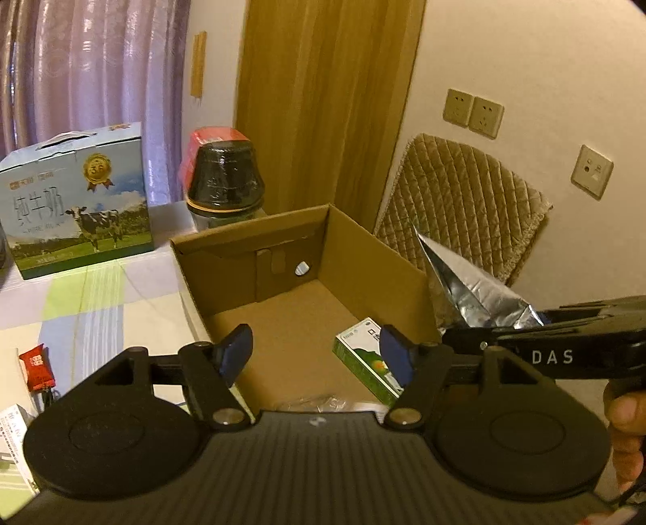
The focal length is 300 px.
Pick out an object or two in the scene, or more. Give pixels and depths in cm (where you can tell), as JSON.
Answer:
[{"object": "blue milk carton case", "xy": [77, 202], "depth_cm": 33.7}, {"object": "red sachet", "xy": [36, 366]}, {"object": "red lid", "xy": [217, 135], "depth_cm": 44.4}, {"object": "open cardboard box", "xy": [363, 259], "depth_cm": 36.7}, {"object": "clear plastic pack", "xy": [319, 404]}]

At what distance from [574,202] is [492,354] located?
633 mm

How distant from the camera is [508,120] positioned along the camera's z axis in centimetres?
54.4

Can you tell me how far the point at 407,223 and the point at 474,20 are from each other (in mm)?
605

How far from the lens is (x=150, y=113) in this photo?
105.2cm

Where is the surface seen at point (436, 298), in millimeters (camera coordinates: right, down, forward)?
(82, 28, 196)

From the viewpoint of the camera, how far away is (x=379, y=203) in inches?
37.89

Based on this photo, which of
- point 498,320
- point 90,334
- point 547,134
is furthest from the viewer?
point 547,134

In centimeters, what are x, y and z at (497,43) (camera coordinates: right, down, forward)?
(42.8, -51.1, 48.7)

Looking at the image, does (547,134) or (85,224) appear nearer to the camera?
(85,224)

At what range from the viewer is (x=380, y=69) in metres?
0.673

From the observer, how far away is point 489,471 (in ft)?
0.125

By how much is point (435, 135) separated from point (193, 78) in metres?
0.757

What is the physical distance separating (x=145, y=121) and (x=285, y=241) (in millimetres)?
1138

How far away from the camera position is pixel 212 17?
0.620 metres

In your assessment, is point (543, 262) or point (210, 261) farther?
point (543, 262)

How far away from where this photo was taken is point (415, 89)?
0.742 metres

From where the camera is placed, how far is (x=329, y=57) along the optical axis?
58.5cm
